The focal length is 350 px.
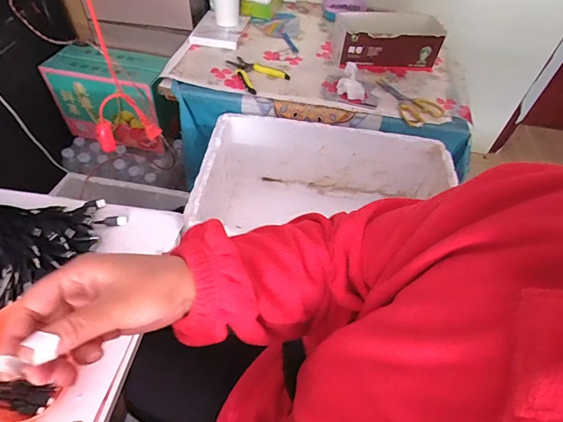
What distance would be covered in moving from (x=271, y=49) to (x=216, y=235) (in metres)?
0.800

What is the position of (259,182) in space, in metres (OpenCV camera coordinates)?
(-0.059, -0.075, 0.939)

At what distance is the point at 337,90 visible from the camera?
0.831 metres

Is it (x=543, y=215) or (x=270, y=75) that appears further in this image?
(x=270, y=75)

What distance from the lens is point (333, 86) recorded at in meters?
0.840

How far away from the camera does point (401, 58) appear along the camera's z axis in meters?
0.906

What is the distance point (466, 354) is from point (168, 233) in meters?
0.480

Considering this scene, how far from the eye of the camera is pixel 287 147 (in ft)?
2.822

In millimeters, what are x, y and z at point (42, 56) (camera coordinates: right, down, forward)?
(-644, -415, 944)

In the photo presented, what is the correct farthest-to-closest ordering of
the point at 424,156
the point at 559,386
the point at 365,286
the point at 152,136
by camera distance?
the point at 424,156, the point at 152,136, the point at 365,286, the point at 559,386

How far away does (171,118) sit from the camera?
1112mm

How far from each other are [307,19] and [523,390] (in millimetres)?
1116

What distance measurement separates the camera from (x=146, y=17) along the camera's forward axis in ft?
3.119

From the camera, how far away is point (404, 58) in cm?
90.8

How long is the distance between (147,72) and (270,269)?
86.1cm

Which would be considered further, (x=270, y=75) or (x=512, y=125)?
(x=512, y=125)

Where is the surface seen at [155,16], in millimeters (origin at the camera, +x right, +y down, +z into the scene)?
(-340, -524, 945)

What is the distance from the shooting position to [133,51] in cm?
102.9

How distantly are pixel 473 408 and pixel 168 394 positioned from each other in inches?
15.26

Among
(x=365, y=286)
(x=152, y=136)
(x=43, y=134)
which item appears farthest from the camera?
(x=43, y=134)

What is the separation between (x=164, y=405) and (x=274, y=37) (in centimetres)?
93.1

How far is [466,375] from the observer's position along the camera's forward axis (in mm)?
202
